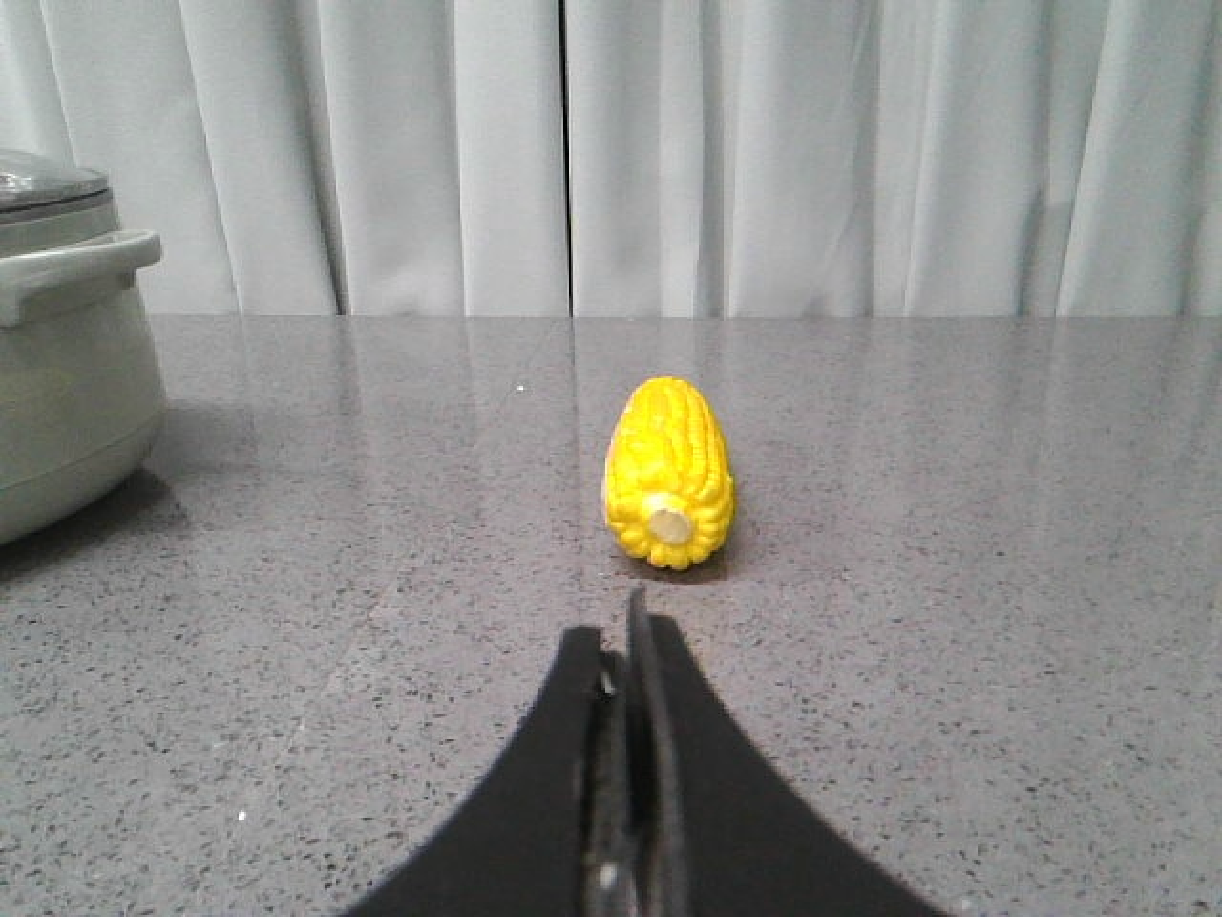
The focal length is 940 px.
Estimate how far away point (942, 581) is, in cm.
35.4
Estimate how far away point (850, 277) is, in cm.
74.5
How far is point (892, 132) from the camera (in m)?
0.70
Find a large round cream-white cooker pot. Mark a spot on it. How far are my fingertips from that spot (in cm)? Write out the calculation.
Where the fingertips would meet: at (628, 694), depth ≈ 11.7 cm
Large round cream-white cooker pot: at (83, 396), depth ≈ 38.8 cm
Forward = object depth - fingertip depth = 38.8 - 11.7 = 27.1 cm
Right of the fingertips ≈ -21.7 cm
Down from the fingertips ≈ -4.8 cm
Straight-line distance = √(forward² + right² + down²) = √(27.1² + (-21.7)² + (-4.8)²) = 35.0 cm
